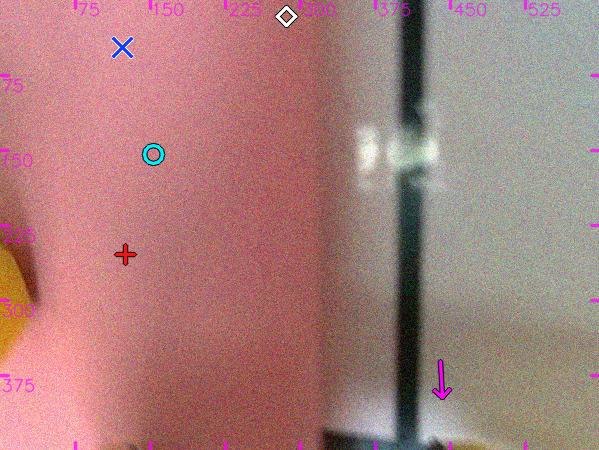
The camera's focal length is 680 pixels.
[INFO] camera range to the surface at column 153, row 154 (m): 0.111
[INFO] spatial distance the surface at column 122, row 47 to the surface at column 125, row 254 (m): 0.035
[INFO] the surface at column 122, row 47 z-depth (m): 0.109
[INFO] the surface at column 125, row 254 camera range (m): 0.116
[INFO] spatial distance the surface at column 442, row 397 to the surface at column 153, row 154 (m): 0.060
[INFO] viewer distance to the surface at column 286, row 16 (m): 0.100
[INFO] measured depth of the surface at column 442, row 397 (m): 0.104
